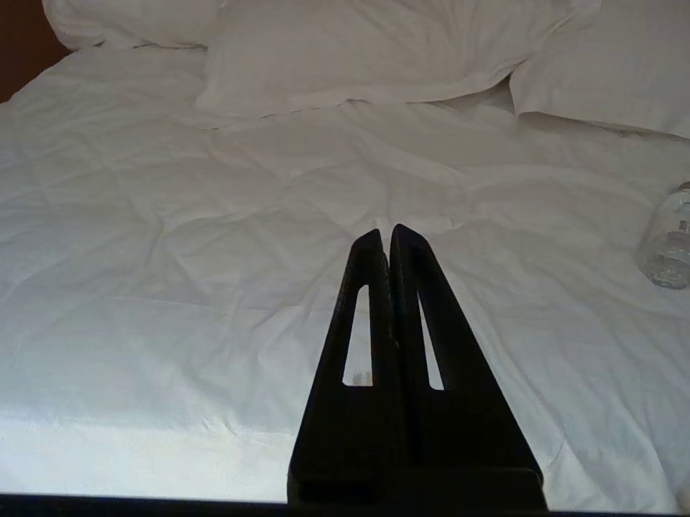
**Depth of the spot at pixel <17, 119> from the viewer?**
0.927 metres

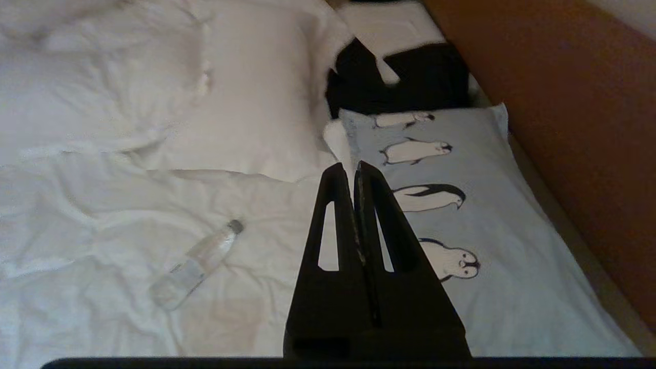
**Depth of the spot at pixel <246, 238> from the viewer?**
0.764 metres

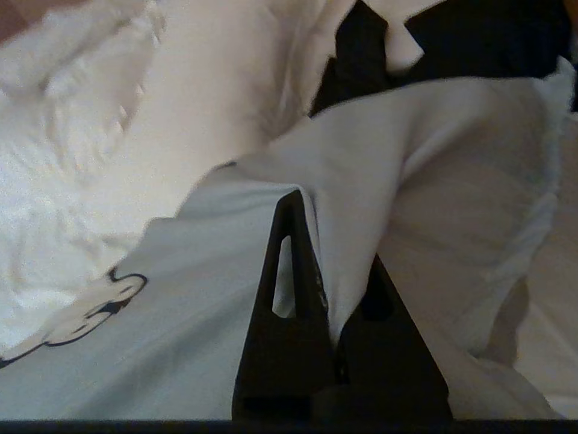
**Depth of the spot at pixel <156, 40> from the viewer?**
0.980 metres

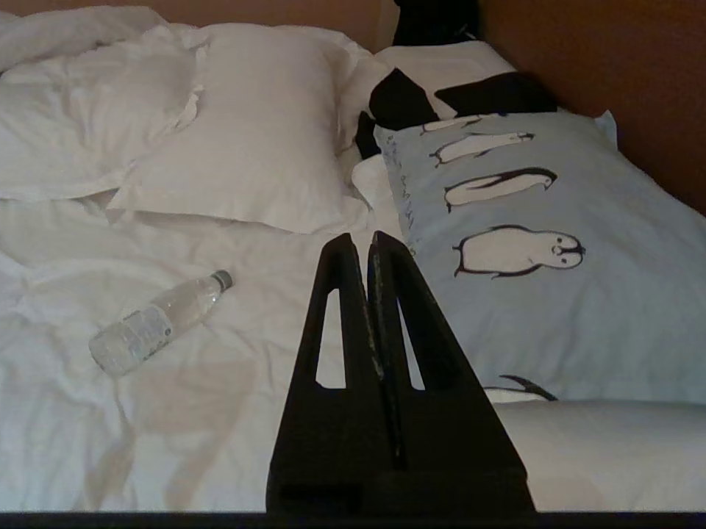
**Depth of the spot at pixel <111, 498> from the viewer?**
0.488 metres

